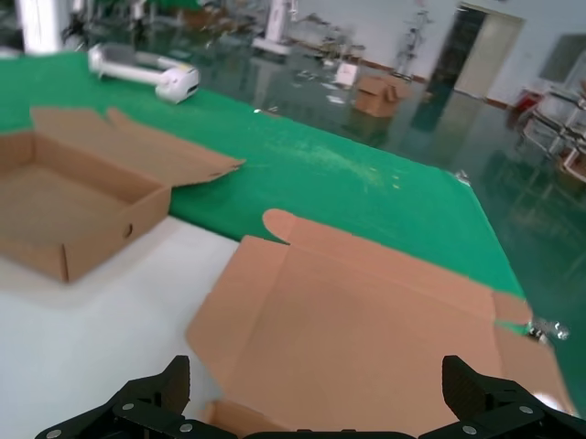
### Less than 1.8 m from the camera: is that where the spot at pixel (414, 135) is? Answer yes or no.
no

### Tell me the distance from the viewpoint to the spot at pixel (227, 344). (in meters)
about 0.29 m

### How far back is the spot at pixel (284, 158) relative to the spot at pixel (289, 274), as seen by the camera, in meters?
about 0.40 m

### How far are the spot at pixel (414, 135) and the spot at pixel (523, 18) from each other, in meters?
about 3.32 m

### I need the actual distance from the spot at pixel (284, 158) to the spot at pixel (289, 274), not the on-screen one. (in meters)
about 0.44 m

